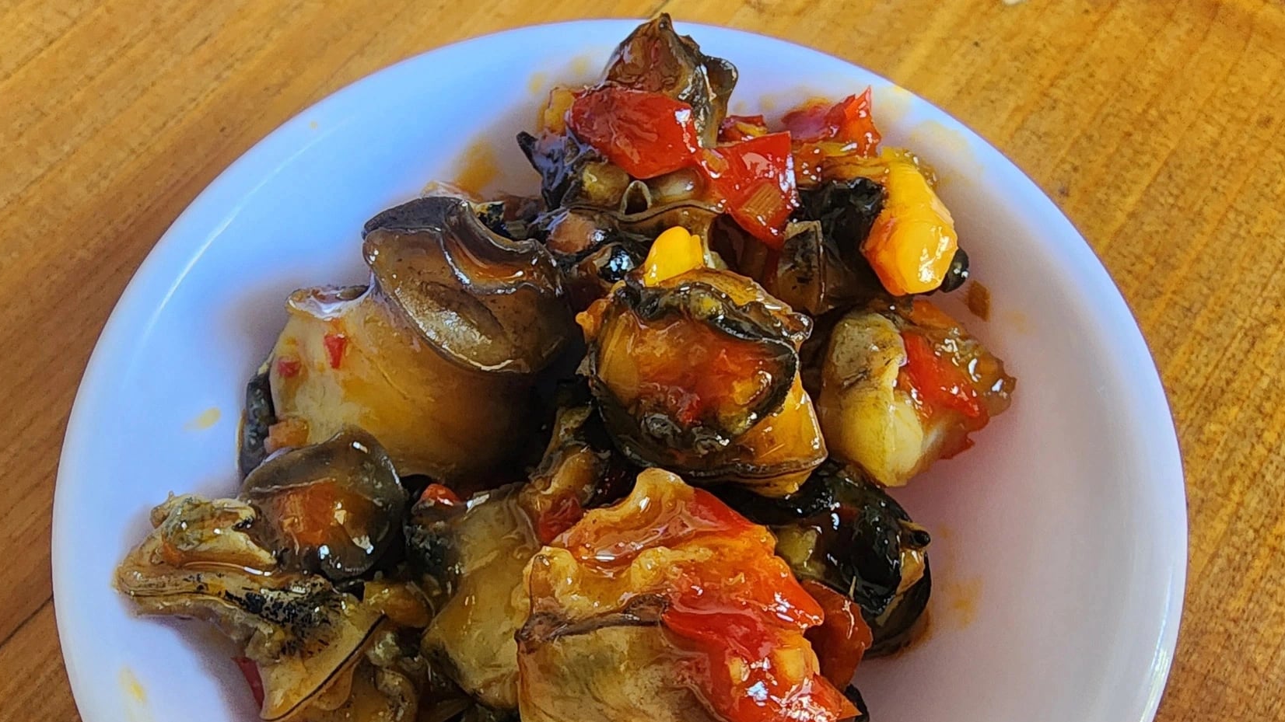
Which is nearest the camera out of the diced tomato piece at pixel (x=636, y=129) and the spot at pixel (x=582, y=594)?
the spot at pixel (x=582, y=594)
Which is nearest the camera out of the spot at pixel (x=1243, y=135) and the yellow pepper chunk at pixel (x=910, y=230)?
the yellow pepper chunk at pixel (x=910, y=230)
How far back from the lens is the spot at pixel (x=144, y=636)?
183 mm
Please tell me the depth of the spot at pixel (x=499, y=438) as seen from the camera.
194 mm
